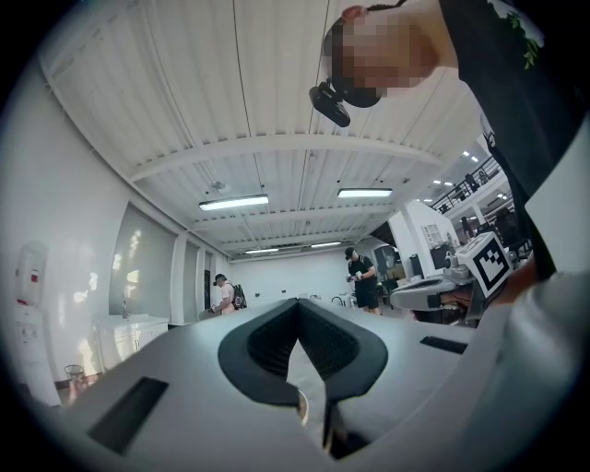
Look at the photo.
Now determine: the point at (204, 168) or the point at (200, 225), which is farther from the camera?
the point at (200, 225)
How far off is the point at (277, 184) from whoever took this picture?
approx. 249 cm
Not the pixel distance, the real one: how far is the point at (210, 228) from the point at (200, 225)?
approx. 31 cm
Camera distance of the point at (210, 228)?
approx. 319 cm
